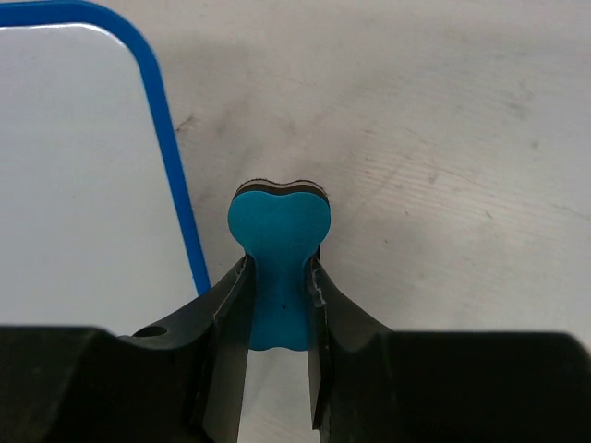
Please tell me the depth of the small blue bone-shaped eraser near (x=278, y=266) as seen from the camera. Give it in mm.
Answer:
about 141 mm
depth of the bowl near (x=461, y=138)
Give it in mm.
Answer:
I can't tell, because I don't see any bowl.
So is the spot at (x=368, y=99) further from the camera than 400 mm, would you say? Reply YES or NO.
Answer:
NO
